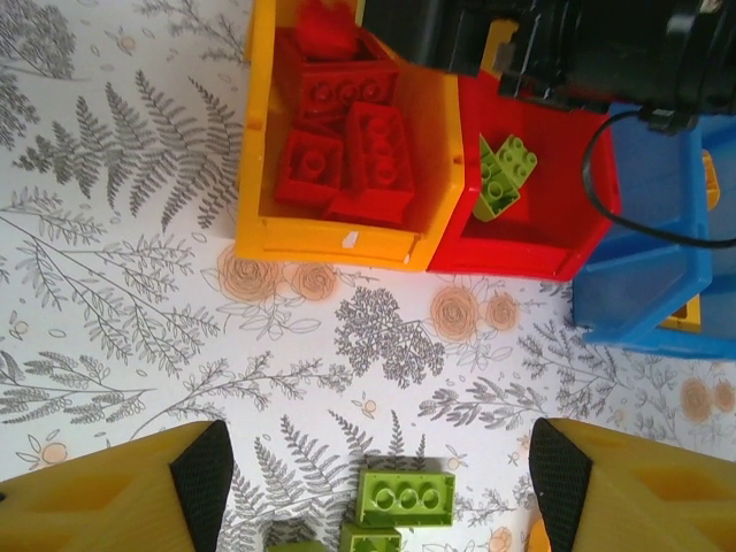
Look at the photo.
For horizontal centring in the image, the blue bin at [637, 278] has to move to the left.
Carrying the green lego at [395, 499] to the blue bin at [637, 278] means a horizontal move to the right in the frame.
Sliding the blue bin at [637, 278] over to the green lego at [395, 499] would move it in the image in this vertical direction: down.
